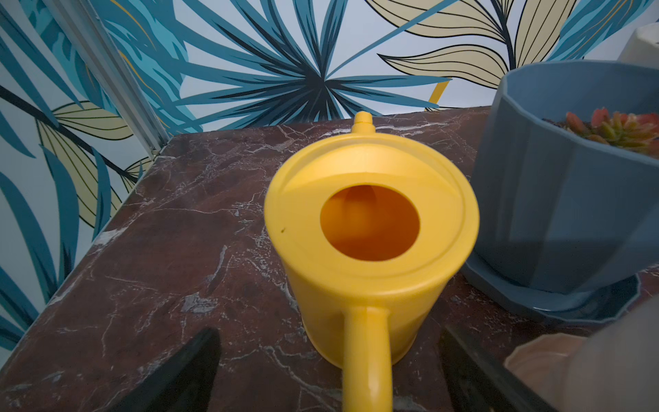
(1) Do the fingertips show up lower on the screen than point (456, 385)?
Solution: no
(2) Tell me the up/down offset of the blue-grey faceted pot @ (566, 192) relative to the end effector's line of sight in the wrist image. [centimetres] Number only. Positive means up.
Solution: 4.0
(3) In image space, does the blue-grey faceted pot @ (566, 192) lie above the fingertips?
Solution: yes
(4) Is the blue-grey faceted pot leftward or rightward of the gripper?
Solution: right
